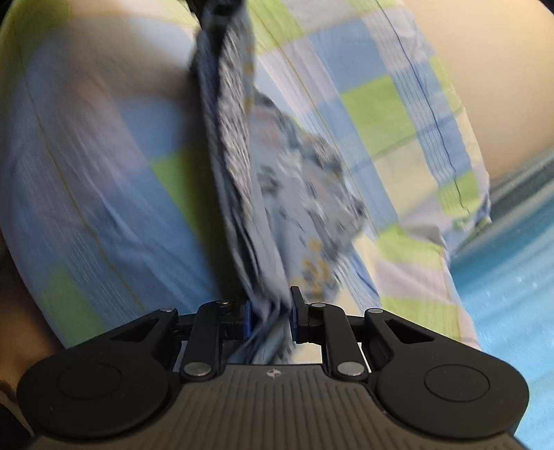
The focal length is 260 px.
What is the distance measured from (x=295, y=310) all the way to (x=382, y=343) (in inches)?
1.89

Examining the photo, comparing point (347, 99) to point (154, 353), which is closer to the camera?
point (154, 353)

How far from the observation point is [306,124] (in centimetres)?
52.2

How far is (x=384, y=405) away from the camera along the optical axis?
4.2 centimetres

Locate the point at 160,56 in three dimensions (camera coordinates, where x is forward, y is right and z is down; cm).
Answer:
(16.2, -9.8, -15.2)

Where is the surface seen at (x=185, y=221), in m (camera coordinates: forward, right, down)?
(0.151, -0.056, -0.010)

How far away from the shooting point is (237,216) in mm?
117

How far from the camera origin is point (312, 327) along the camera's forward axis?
3.68 inches

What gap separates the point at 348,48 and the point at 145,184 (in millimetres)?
578

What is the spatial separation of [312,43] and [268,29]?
10.6 centimetres

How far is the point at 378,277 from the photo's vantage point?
48.0 centimetres

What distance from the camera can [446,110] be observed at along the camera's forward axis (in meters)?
0.512

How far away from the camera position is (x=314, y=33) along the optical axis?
0.450 m

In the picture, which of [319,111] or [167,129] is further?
[319,111]

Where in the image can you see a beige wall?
[485,87]

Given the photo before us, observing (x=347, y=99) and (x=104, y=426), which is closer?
(x=104, y=426)

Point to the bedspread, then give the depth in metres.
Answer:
(87, 173), 0.119 metres

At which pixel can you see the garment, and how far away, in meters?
[277, 194], 0.208 meters

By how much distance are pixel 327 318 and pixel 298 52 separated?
592 mm

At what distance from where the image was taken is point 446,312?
1.225 feet
